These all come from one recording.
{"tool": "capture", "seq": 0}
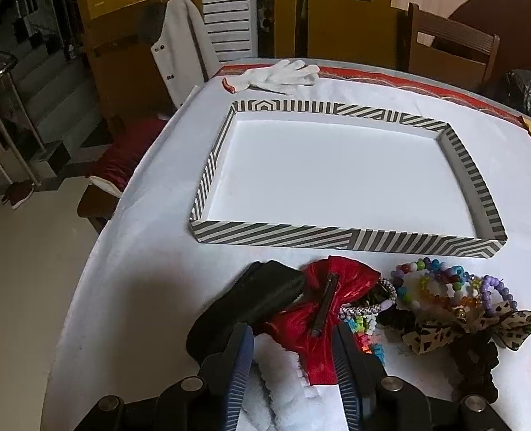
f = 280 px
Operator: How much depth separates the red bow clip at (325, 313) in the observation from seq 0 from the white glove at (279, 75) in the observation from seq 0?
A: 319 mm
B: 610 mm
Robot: A
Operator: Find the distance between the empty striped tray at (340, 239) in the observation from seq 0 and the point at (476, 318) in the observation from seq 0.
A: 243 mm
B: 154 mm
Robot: B
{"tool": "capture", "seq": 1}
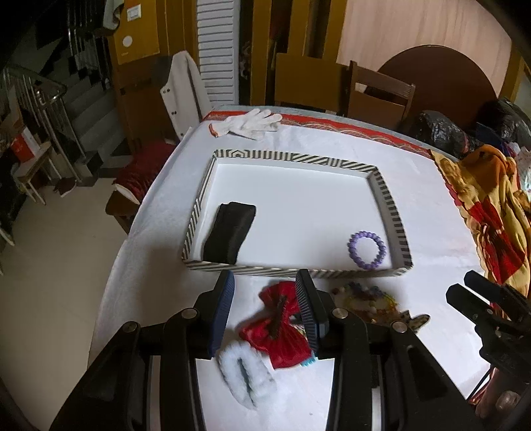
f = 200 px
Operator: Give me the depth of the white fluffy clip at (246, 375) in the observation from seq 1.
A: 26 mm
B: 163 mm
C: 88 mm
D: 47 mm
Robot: B
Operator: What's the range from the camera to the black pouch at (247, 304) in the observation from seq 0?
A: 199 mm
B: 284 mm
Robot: A
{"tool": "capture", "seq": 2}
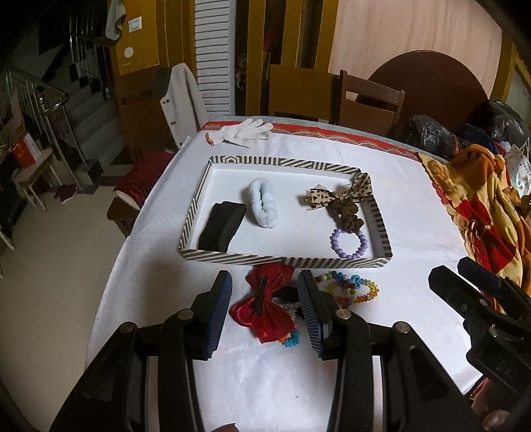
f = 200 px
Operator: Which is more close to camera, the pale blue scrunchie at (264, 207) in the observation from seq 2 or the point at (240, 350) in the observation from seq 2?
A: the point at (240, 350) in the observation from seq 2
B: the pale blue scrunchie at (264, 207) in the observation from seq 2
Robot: A
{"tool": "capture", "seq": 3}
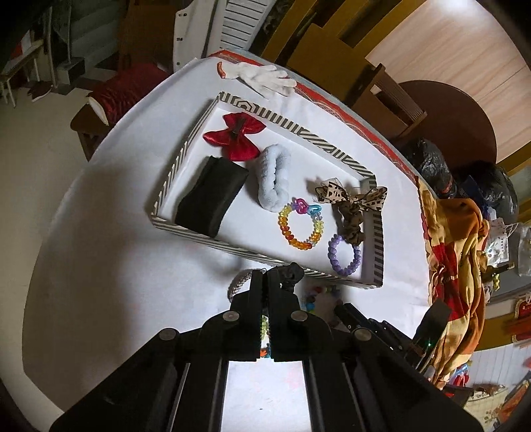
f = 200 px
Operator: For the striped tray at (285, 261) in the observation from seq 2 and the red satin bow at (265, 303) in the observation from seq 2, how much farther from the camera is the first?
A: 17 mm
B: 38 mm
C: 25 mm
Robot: B
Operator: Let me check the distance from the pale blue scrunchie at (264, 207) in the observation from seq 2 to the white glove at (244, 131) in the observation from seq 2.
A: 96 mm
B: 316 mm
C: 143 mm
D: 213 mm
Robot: B
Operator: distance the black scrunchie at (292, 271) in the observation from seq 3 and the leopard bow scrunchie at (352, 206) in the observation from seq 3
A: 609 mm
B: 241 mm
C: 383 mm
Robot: B
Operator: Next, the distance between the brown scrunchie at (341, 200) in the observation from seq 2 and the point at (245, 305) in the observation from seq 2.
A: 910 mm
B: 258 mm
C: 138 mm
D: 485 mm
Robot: B
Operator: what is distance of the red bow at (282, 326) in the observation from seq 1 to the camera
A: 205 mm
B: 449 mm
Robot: A
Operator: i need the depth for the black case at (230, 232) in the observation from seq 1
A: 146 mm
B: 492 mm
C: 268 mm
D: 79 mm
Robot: C
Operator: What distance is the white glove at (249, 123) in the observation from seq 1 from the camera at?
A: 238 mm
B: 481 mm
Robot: B
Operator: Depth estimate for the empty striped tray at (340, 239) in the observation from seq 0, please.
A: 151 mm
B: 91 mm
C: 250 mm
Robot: C
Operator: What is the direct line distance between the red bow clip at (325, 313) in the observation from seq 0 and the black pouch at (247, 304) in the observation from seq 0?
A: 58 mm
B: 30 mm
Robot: A
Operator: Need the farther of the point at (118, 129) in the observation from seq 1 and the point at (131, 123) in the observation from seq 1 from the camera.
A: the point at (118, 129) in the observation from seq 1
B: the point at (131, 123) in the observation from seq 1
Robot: A
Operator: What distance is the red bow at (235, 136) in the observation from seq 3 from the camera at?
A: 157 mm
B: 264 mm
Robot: B
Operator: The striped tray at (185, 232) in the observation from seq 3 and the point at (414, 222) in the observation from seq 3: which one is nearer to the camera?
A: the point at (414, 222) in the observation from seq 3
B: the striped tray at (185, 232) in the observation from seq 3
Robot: B
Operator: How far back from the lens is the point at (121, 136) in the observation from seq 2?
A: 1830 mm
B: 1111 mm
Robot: A
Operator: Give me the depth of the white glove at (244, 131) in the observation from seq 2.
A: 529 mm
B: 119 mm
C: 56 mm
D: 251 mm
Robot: A
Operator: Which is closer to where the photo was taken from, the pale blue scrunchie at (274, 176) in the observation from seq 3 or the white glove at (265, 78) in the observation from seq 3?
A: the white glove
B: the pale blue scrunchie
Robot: B
